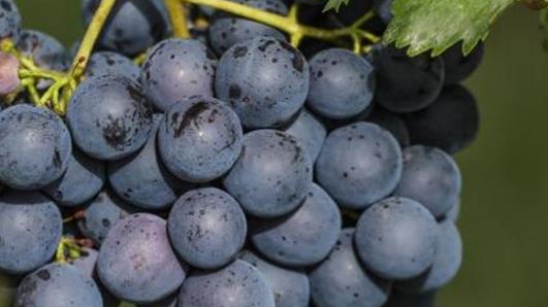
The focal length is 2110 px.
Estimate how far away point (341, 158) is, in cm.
40.6
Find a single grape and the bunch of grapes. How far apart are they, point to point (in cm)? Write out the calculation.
Single grape: pixel (262, 80), depth ≈ 39.1 cm
Bunch of grapes: pixel (210, 178), depth ≈ 38.9 cm
Difference in the image plane ≈ 2.1 cm
Depth difference = 39.1 - 38.9 = 0.2 cm
Straight-line distance = √(difference in the image plane² + depth difference²) = √(2.1² + 0.2²) = 2.1 cm
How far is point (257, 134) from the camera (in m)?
0.396
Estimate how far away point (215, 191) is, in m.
0.393
